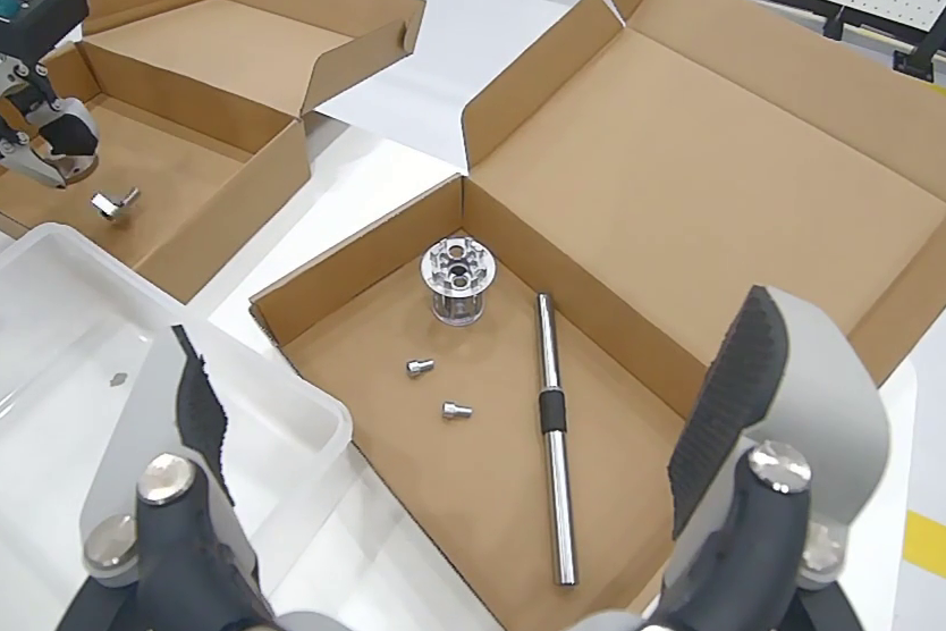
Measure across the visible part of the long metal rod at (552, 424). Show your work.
Physical size ~ 20.3 cm
Endpoints: (543, 294), (565, 586)
Size in pixels = sqrt((565 - 543)**2 + (586 - 294)**2) = 293 px
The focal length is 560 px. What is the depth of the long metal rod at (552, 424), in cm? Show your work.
Distance = focal length * physical size / size in pixels = 560 * 20.3 / 293 = 38.8 cm
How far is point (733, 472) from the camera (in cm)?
7.8
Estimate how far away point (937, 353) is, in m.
1.040
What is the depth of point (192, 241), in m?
0.444
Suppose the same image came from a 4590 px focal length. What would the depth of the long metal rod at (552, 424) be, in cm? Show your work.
Distance = focal length * physical size / size in pixels = 4590 * 20.3 / 293 = 318.0 cm
